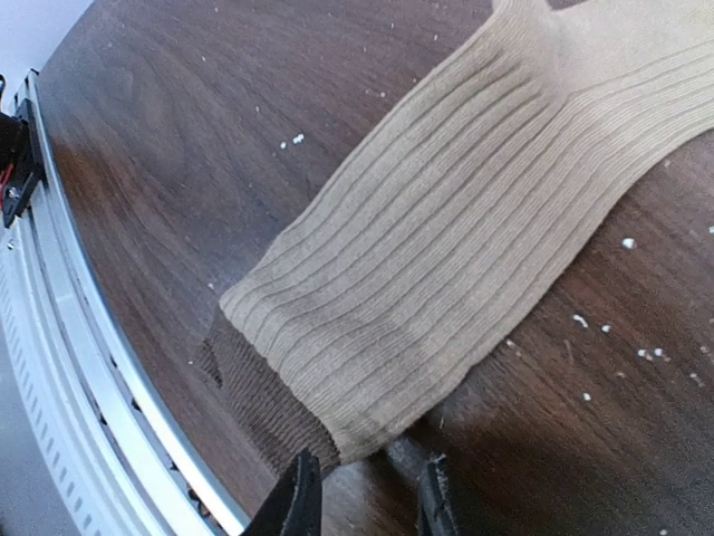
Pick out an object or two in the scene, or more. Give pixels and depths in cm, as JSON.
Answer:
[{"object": "cuff", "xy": [272, 405], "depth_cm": 12.1}, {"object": "metal rail", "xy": [67, 336], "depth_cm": 17.7}]

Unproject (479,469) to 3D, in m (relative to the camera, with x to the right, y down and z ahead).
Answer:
(0.036, 0.063, 0.102)

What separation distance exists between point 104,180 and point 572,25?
10.35 inches

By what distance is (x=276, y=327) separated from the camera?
4.88 inches

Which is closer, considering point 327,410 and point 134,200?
point 327,410

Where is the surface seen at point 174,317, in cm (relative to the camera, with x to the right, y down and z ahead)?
(-8.2, 2.3, 15.0)

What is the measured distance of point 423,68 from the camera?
0.137 meters

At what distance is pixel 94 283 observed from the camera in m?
0.176

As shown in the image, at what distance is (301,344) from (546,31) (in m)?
0.152

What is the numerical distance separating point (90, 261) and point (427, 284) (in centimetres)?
19.0

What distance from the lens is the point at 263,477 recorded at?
12.3cm

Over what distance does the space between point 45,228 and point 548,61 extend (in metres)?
0.327

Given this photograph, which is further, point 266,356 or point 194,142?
point 194,142

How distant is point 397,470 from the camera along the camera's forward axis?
10.9 cm

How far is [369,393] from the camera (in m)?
0.113

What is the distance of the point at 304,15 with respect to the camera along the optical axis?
16.7 centimetres

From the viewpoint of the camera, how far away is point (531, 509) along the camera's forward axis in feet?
0.305

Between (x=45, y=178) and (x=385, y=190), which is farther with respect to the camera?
(x=45, y=178)
